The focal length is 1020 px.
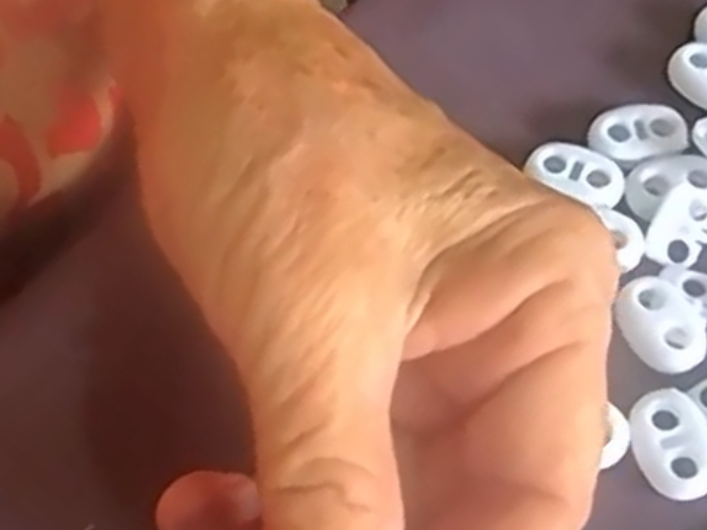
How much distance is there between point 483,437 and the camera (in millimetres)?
165

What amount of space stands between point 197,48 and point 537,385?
0.078 m

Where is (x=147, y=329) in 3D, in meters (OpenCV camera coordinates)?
(-0.043, 0.014, 0.216)

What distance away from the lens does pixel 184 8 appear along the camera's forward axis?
7.14 inches

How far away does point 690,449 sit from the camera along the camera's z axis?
19.8 centimetres

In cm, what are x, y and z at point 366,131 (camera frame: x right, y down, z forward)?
(0.2, -2.0, 16.3)

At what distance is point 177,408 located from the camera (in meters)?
0.208

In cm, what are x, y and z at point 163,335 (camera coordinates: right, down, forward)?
(-4.0, 1.5, 21.5)

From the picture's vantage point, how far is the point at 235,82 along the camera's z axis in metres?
0.164

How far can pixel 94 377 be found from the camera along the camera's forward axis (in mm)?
213

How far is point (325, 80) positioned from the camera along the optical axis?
164 millimetres

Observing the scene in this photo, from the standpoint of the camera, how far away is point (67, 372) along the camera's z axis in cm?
21.5

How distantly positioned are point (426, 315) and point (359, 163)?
2.6cm

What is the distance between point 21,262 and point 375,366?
14.0 centimetres

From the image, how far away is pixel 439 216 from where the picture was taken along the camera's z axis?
6.50 inches
